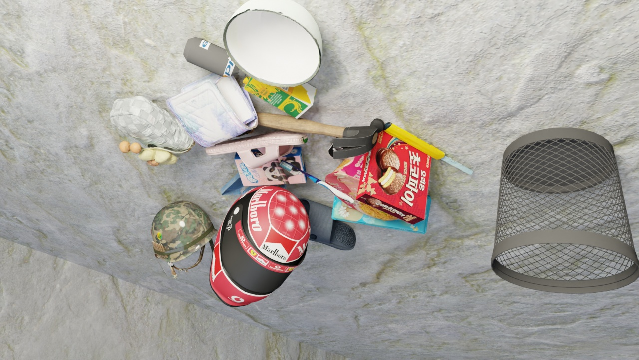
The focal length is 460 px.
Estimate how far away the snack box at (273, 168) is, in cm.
105.6
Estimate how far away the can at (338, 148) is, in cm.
95.3
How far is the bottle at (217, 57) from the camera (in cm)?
80.2
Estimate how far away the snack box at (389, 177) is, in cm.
90.3
